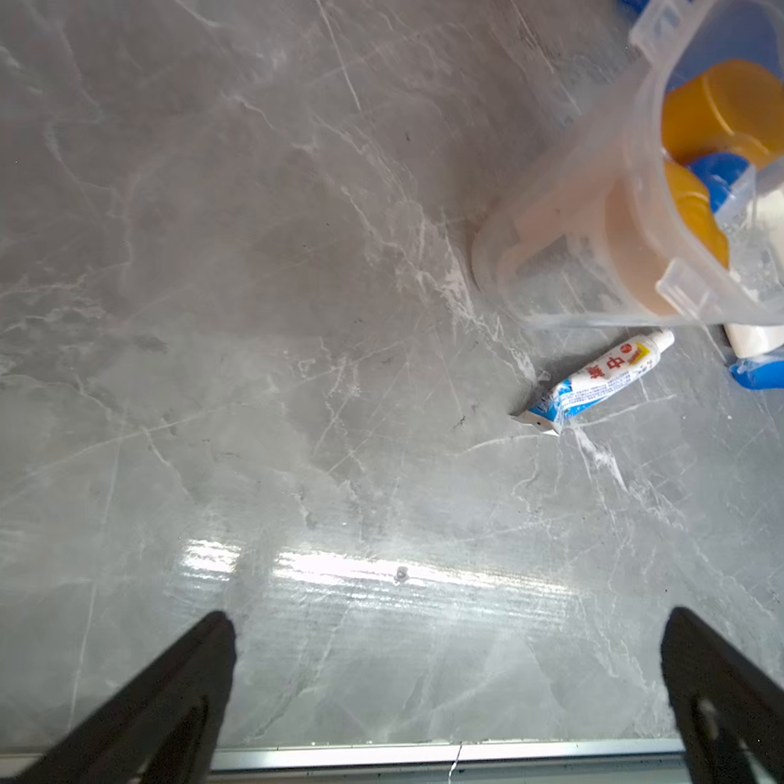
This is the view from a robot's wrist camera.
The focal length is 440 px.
Distance from the end of the fingers to the toothpaste tube located at (632, 357), please.
1. 311 mm
2. 115 mm
3. 189 mm
4. 70 mm
3
